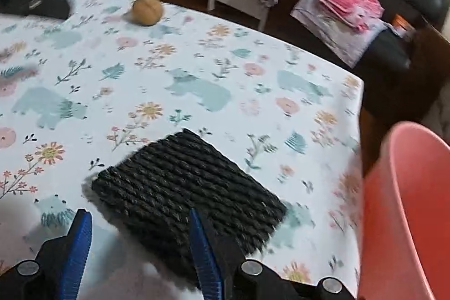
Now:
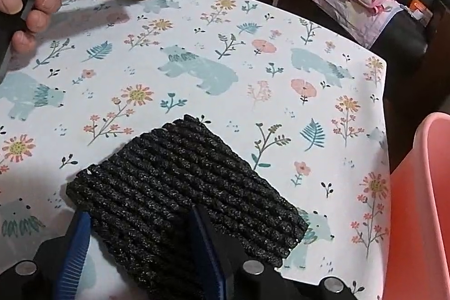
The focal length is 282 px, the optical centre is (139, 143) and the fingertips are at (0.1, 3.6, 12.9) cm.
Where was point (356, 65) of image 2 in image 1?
[334, 84]
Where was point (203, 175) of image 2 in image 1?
[201, 174]
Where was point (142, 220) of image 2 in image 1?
[154, 208]
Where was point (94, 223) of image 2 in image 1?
[116, 212]
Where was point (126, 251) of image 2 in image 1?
[149, 232]
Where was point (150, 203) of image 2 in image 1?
[159, 196]
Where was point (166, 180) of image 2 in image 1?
[171, 179]
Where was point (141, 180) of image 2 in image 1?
[150, 179]
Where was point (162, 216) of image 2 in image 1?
[168, 207]
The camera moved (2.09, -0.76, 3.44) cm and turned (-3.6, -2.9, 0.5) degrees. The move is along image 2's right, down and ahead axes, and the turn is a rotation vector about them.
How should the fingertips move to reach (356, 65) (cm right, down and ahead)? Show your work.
Same point in image 1: (334, 84)
Lens distortion: too large to triangulate
Depth ≈ 21.0 cm
Right of the camera ≈ 21.6 cm
Down from the camera ≈ -7.8 cm
From the fingertips = (right, down, depth) − fingertips = (21.6, -7.8, 21.0) − (0.1, 3.6, 12.9) = (21.5, -11.4, 8.1) cm
Would the fingertips close on that exact spot? no
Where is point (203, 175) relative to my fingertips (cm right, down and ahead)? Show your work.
Same point in image 1: (201, 174)
Lens distortion: too large to triangulate
Depth ≈ 13.6 cm
Right of the camera = (x − centre x) × depth ÷ focal length = (203 − 139) × 13.6 ÷ 282 = 3.1 cm
Down from the camera = (y − centre y) × depth ÷ focal length = (175 − 143) × 13.6 ÷ 282 = 1.5 cm
From the fingertips = (right, down, depth) − fingertips = (3.1, 1.5, 13.6) − (0.1, 3.6, 12.9) = (3.0, -2.1, 0.7) cm
Would the fingertips close on that exact spot? maybe
